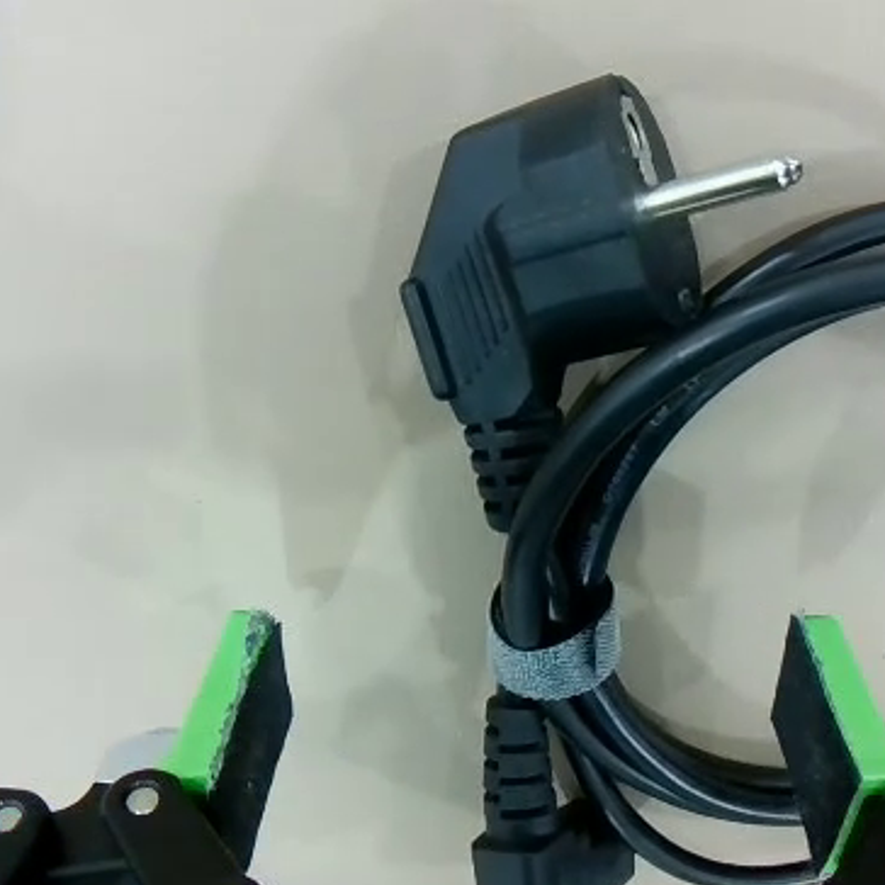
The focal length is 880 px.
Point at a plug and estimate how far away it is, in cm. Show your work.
Pixel: (555, 258)
Endpoints: (443, 166), (644, 343)
Apparent size = √((644 − 443)² + (343 − 166)²) = 268 px
Actual size ≈ 3.6 cm
Distance = focal length × actual size / apparent size = 880 × 3.6 / 268 = 11.8 cm
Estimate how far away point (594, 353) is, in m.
0.120
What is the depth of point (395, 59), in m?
0.119
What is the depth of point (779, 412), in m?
0.144
